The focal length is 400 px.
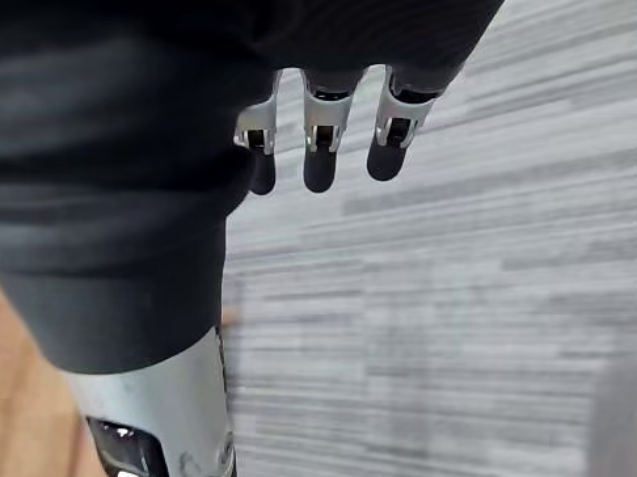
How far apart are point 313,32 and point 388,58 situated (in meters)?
0.018

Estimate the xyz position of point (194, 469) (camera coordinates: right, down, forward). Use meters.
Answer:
(-0.024, 0.044, 0.071)

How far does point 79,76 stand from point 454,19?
0.189ft

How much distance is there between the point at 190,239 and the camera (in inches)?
2.16

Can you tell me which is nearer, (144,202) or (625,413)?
(144,202)

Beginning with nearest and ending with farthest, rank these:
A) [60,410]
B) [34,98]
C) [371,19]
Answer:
[34,98], [371,19], [60,410]

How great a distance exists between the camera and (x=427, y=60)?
0.079 metres

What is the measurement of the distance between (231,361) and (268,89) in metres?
0.631

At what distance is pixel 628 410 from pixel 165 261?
1.514 ft

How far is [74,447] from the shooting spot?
0.364m

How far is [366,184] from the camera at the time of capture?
2.047ft

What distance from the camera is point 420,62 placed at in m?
0.078

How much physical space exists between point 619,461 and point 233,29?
469 mm

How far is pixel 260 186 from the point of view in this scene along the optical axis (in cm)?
16.9

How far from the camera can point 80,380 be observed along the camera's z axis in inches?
2.34

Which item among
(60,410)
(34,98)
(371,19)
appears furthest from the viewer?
(60,410)

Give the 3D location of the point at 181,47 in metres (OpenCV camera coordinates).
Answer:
(-0.016, -0.022, 0.047)

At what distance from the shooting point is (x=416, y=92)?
0.117 meters

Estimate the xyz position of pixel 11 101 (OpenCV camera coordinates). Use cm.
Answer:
(-3.4, -1.5, 4.3)

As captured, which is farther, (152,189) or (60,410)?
(60,410)

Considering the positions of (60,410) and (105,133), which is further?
(60,410)

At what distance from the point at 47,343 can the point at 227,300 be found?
63.9 centimetres

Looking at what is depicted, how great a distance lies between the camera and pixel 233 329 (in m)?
0.654
